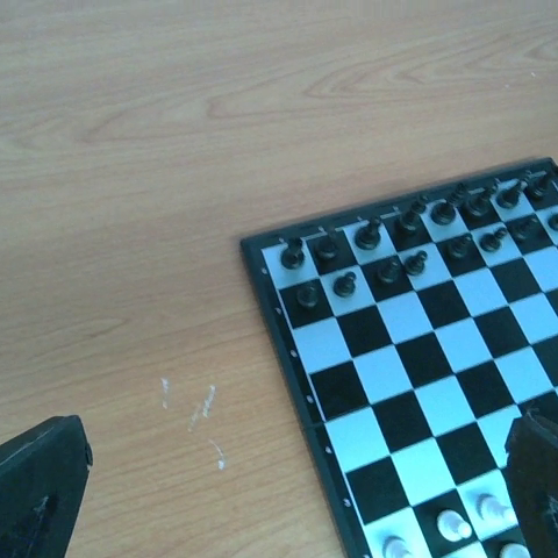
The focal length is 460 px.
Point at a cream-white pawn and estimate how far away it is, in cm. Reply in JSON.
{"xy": [453, 528], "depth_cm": 26.0}
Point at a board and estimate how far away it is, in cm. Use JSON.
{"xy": [412, 371], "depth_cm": 30.7}
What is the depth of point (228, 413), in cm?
30.3
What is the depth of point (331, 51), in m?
0.440
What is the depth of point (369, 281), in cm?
33.1
